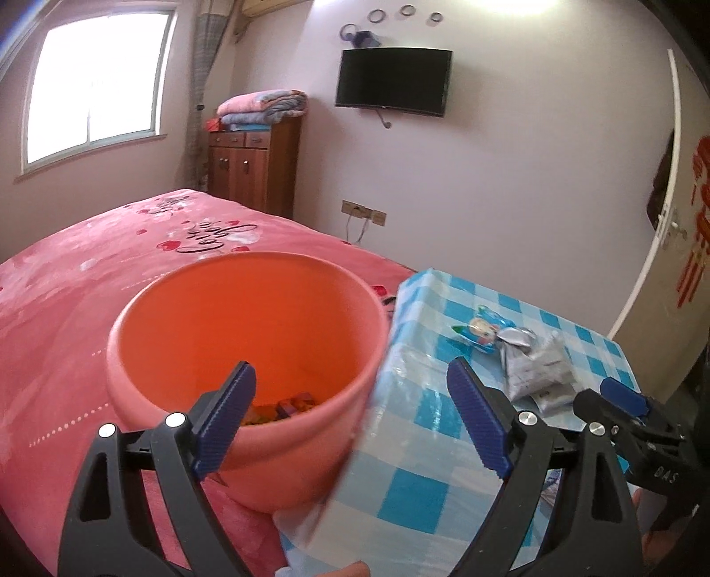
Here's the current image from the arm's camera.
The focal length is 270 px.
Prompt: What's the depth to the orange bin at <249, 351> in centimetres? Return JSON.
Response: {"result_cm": 29}

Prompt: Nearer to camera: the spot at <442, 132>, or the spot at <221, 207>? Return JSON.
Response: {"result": "spot at <221, 207>"}

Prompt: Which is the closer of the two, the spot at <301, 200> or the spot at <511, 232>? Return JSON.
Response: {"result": "spot at <511, 232>"}

